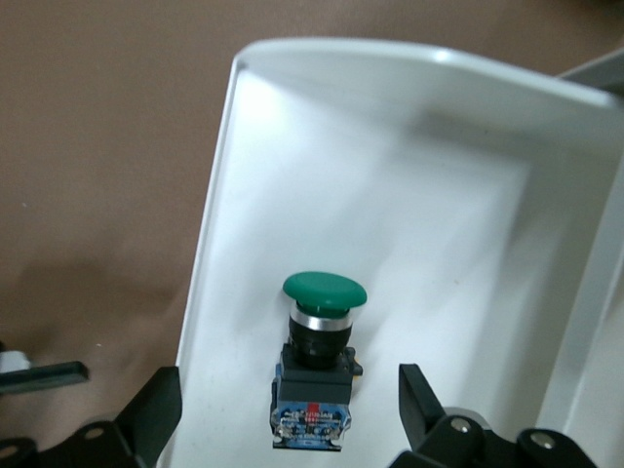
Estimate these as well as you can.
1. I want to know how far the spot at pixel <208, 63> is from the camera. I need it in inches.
Looks like 9.9 inches.
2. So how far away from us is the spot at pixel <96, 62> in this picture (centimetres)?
I'd say 24.5 centimetres.
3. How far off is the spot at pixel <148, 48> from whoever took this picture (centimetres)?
Its depth is about 24.7 centimetres.
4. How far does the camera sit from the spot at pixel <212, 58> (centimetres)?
The depth is 25.1 centimetres.
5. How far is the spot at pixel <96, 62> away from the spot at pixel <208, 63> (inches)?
It's about 2.8 inches.
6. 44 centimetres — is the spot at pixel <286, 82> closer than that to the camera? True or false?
true
